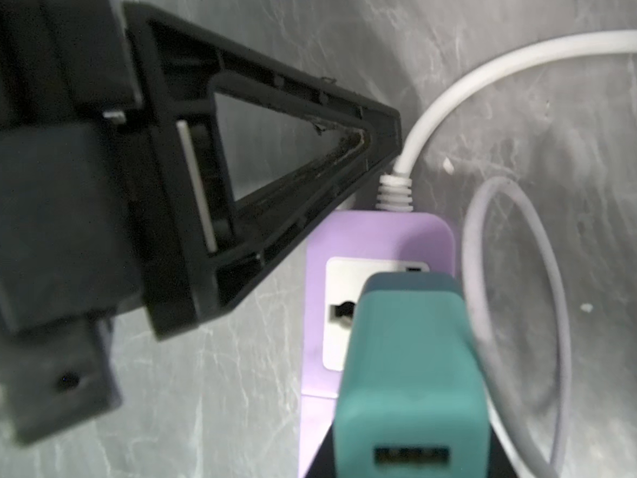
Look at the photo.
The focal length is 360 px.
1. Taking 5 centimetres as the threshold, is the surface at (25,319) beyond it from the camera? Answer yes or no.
Yes
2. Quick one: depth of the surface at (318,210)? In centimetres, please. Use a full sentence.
The surface at (318,210) appears at a camera distance of 11.0 centimetres.
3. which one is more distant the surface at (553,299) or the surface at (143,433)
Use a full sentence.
Of the surface at (553,299) and the surface at (143,433), the more distant from the viewpoint is the surface at (143,433).
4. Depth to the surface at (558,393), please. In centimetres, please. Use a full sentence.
The depth of the surface at (558,393) is 11.1 centimetres.
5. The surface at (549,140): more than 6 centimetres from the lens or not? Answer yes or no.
Yes
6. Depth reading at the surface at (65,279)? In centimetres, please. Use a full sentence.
From the lens, the surface at (65,279) is about 7.6 centimetres away.
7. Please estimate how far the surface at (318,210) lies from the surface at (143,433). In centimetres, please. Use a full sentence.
The estimated distance from the surface at (143,433) to the surface at (318,210) is 12.9 centimetres.
